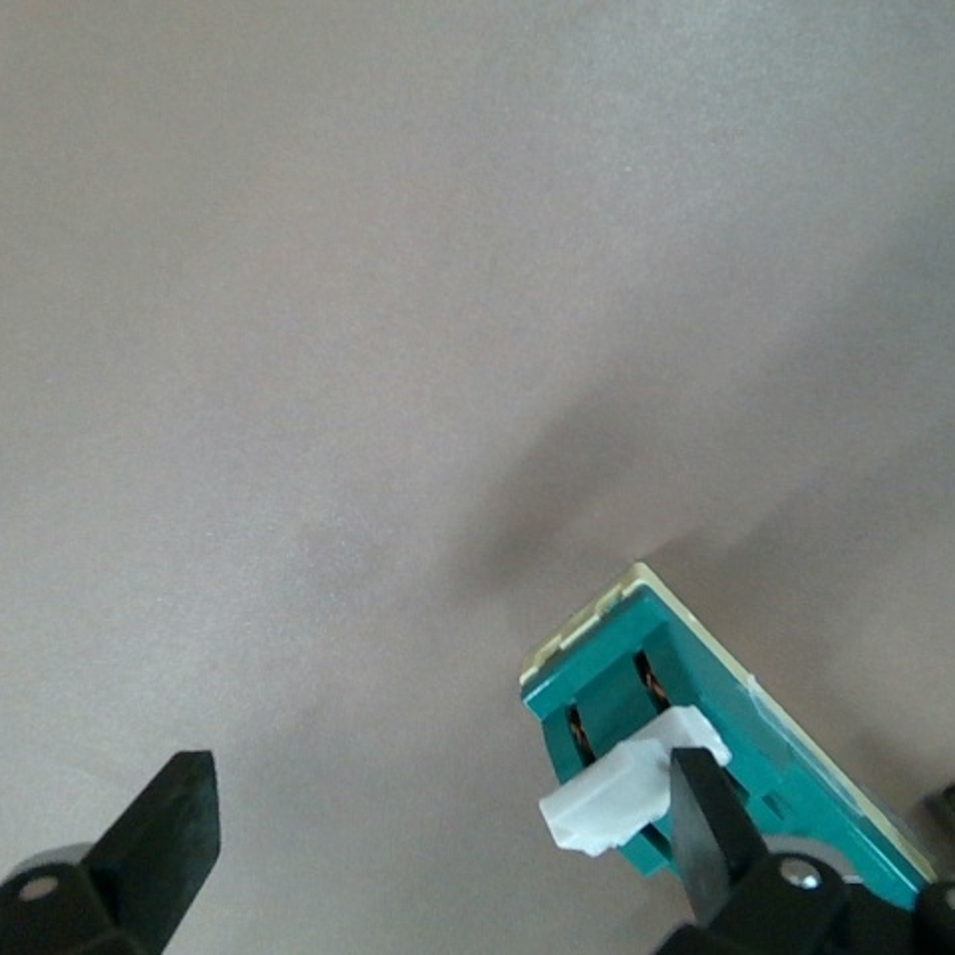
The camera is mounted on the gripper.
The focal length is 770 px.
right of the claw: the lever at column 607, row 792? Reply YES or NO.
YES
